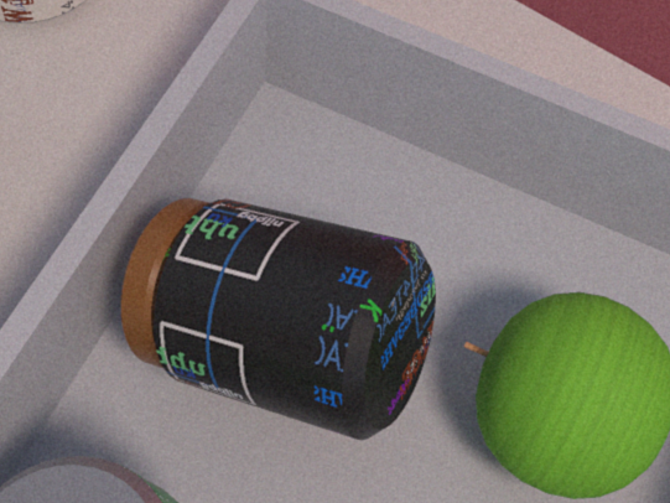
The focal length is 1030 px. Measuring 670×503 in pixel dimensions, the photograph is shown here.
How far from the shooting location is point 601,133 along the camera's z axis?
46.1 centimetres

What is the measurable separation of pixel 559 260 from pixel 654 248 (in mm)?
50

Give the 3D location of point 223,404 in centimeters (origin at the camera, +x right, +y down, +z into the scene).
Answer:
(-4.9, 6.8, 45.4)

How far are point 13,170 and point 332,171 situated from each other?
158mm

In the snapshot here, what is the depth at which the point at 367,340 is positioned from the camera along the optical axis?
1.189 feet

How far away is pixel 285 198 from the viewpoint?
19.97 inches

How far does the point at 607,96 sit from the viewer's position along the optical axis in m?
0.558

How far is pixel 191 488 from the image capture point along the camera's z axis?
43.6 cm

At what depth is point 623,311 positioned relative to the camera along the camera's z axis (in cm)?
40.9

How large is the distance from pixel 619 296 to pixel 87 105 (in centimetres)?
28.3

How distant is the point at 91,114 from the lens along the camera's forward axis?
1.723 feet

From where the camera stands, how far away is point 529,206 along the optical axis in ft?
1.696

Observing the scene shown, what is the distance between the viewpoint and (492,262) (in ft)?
1.640

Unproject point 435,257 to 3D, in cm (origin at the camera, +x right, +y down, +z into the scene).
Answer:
(4.8, 0.3, 49.9)

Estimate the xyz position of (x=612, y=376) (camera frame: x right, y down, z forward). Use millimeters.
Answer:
(103, 46, 386)

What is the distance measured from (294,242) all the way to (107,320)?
0.400ft
